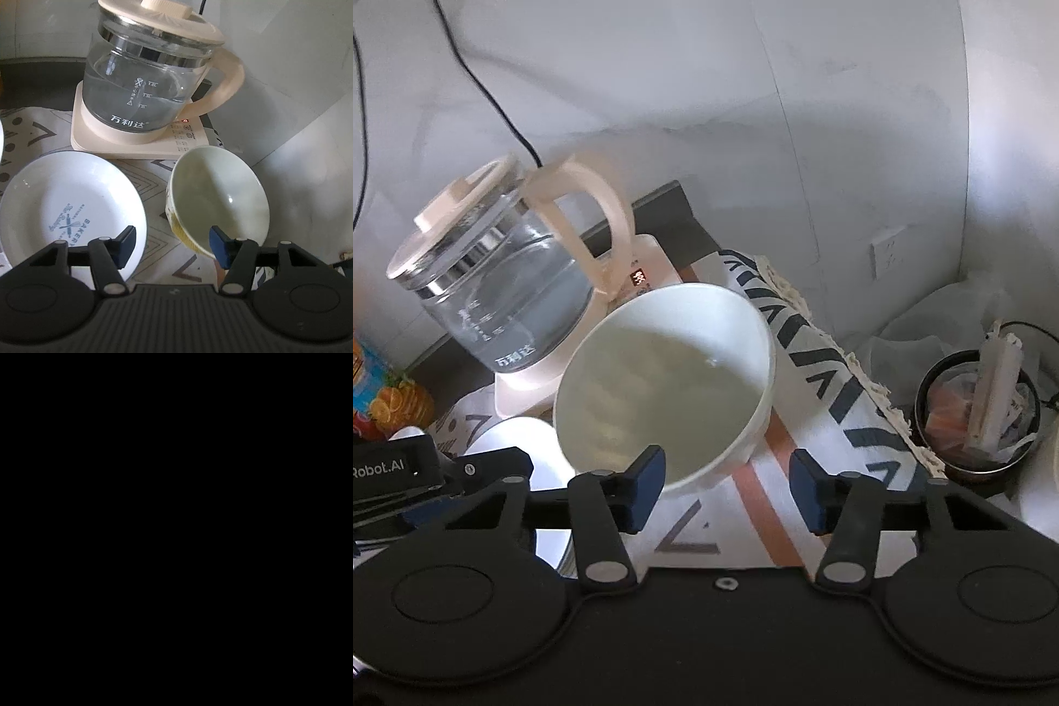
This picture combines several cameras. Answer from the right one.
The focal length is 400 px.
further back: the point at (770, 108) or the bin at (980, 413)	the bin at (980, 413)
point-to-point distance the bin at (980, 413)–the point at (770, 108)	533 mm
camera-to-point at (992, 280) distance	696 mm
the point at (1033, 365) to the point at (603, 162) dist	839 mm
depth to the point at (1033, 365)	628 mm
